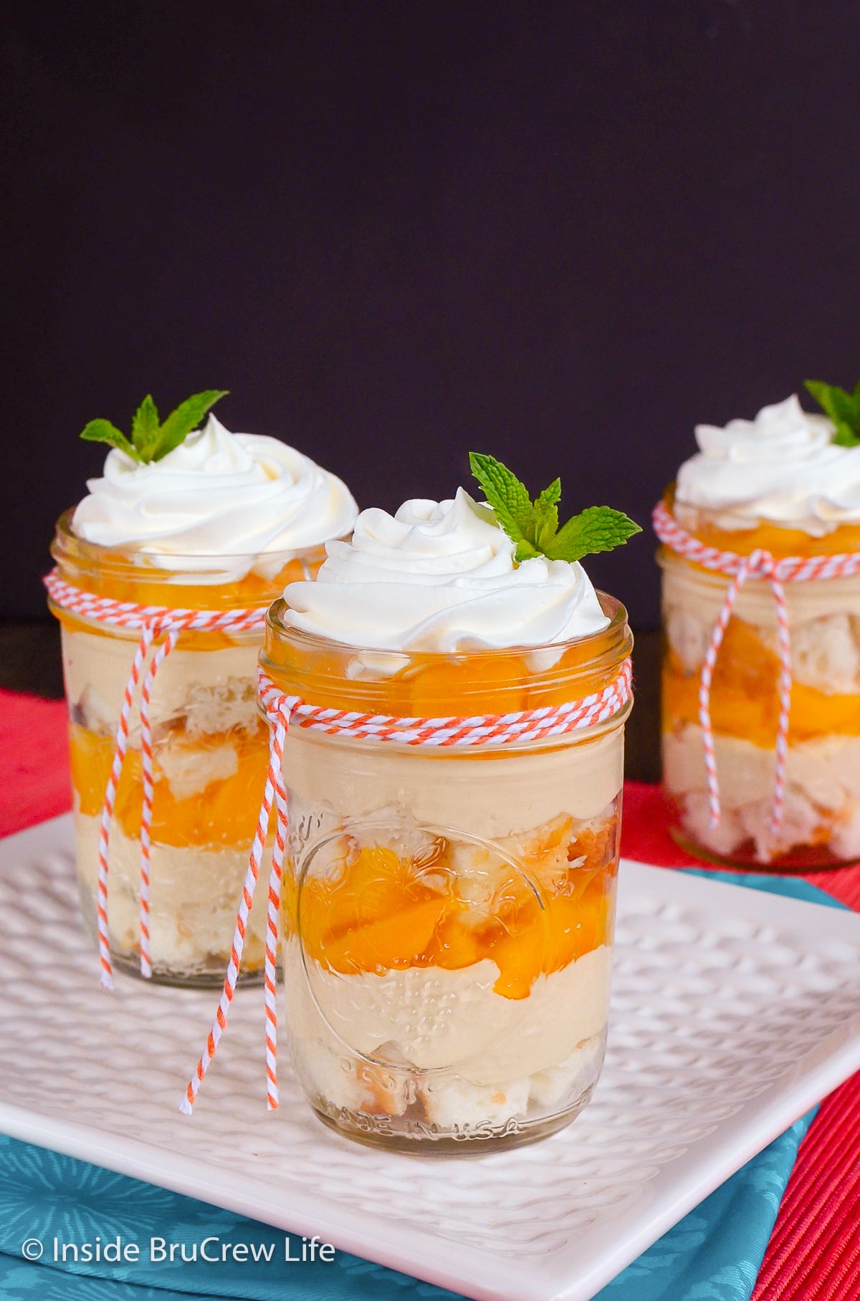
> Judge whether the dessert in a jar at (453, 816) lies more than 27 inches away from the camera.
No
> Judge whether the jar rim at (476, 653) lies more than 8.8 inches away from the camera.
Yes
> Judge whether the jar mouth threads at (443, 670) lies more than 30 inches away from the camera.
No
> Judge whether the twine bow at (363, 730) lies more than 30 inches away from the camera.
No
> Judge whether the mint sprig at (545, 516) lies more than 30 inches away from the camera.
No
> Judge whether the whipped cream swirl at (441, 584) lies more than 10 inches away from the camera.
Yes
